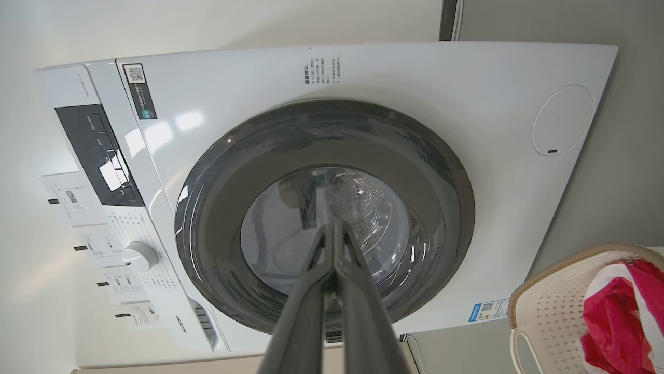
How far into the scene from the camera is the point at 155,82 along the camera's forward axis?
0.28m

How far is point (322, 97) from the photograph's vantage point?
303 millimetres

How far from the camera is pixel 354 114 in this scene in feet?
0.94

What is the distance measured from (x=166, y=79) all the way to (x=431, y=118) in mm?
329

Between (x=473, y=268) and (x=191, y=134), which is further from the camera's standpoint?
(x=473, y=268)

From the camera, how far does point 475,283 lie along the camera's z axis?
0.54 m

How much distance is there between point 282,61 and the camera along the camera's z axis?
0.28 meters

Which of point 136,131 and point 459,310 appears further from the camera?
point 459,310

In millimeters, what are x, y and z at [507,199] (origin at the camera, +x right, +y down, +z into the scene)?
(314, 24, 442)

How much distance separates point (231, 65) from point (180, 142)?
0.390 ft

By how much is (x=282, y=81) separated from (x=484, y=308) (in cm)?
66.0

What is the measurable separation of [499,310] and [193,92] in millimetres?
767

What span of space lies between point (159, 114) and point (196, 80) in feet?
0.21

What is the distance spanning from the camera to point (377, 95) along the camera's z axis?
0.31 meters

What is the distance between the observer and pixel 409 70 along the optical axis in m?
0.30

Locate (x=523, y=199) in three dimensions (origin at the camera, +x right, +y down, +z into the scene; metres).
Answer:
(0.347, 0.024, 0.446)

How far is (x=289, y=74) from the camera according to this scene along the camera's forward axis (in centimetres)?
28.8

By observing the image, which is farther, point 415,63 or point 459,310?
point 459,310

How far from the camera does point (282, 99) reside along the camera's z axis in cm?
30.2

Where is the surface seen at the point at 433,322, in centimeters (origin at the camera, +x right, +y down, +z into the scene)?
(24.6, 33.0, 60.0)

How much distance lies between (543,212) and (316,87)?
48.3 cm
